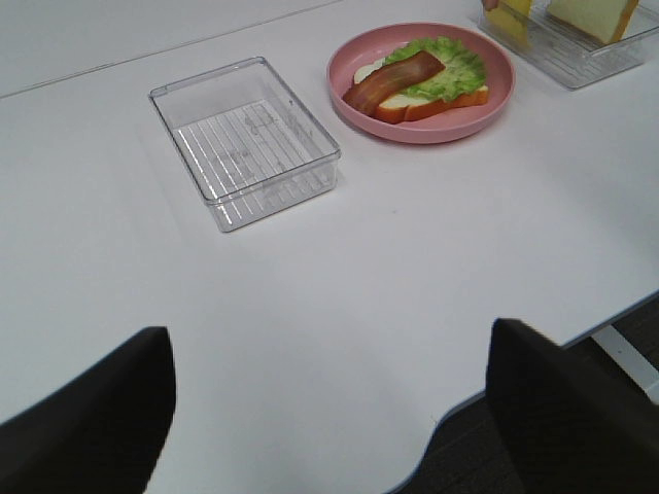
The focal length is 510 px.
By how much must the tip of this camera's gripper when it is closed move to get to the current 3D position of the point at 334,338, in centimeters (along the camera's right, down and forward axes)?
(0.5, 5.6, 27.4)

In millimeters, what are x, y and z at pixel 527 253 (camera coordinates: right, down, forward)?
(173, 25, 441)

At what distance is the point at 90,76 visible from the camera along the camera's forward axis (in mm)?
648

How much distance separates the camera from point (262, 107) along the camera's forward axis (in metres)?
0.591

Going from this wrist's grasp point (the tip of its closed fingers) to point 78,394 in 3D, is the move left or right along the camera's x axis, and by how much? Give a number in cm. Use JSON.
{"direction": "left", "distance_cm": 4.2}

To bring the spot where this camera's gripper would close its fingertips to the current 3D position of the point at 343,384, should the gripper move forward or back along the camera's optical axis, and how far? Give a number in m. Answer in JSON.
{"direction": "forward", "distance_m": 0.249}

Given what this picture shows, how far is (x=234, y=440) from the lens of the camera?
1.140 ft

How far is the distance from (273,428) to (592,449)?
0.994ft

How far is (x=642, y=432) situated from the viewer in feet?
0.237

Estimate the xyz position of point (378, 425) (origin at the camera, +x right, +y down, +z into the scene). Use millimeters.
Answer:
(35, 138, 350)

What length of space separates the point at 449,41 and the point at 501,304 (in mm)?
347

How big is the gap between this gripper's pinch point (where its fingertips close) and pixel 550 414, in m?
0.049

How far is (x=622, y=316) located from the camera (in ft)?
1.342

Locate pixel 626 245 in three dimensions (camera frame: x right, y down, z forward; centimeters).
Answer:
(25.8, 1.8, 44.4)

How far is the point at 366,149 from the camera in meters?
0.538

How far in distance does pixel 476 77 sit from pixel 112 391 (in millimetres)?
553

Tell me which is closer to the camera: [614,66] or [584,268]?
[584,268]

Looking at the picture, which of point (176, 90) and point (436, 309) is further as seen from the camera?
point (176, 90)

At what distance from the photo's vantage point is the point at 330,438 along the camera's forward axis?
1.134 feet

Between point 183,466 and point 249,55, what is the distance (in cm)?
50.5

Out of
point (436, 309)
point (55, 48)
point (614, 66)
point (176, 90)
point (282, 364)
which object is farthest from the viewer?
point (55, 48)

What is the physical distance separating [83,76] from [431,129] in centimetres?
44.4

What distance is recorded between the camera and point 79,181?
52.2 centimetres

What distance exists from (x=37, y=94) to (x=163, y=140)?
0.198m

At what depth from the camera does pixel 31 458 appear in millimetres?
68

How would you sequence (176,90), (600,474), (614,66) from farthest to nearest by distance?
1. (614,66)
2. (176,90)
3. (600,474)

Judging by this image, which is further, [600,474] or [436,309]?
[436,309]
